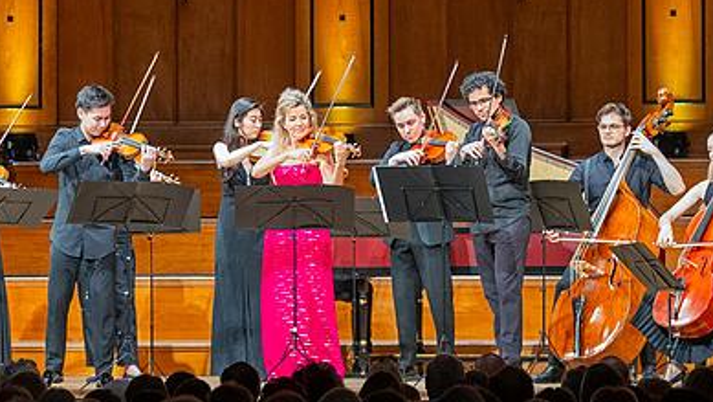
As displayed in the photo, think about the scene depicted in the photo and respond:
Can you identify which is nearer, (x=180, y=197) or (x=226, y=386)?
(x=226, y=386)

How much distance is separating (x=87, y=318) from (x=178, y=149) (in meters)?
8.35

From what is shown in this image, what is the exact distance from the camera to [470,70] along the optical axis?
25.3m

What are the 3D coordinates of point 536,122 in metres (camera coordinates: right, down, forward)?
(1.28, -0.56, 25.22)

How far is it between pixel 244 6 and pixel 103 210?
10729 millimetres

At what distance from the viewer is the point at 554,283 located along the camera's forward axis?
65.3 ft

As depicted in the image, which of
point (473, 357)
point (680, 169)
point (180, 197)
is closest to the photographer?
point (180, 197)

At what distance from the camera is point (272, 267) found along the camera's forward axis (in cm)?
1597

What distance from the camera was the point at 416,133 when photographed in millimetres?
16902

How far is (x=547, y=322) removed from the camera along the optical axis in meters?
19.8

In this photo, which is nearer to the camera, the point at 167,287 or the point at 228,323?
the point at 228,323

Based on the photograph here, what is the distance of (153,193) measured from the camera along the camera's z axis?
578 inches

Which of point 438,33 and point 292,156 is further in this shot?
point 438,33

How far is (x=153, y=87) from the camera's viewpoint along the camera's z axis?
25.2 metres

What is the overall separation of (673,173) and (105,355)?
2777 millimetres

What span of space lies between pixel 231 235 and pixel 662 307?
77.5 inches

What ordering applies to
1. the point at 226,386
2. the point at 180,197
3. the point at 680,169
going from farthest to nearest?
the point at 680,169, the point at 180,197, the point at 226,386

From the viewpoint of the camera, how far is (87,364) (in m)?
17.5

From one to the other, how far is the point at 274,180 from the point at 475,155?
128 centimetres

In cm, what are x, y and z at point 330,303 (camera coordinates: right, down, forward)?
(-12, 46, 1598)

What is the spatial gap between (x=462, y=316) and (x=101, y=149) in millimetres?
4028

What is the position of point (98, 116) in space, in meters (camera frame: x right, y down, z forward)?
(-1.18, -0.38, 16.11)

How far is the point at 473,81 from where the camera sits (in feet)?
54.1
